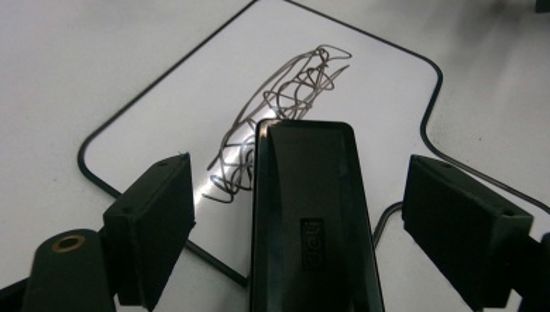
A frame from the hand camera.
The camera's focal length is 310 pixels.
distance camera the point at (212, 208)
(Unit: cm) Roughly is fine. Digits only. 16
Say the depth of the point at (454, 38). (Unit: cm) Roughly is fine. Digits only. 26
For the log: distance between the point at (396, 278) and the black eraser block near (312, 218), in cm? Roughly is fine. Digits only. 6
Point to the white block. Not in the image
